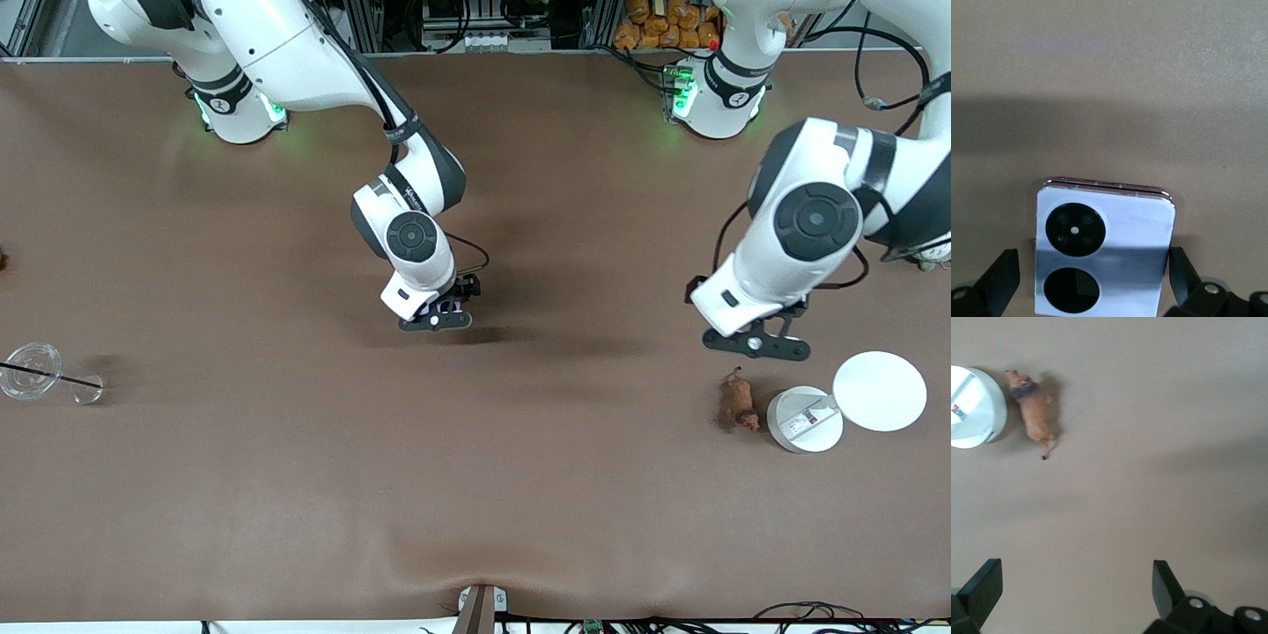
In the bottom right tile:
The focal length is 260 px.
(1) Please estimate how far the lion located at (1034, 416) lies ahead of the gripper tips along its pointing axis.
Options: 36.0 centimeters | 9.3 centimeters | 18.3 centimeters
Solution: 18.3 centimeters
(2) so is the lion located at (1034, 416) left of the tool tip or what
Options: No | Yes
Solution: Yes
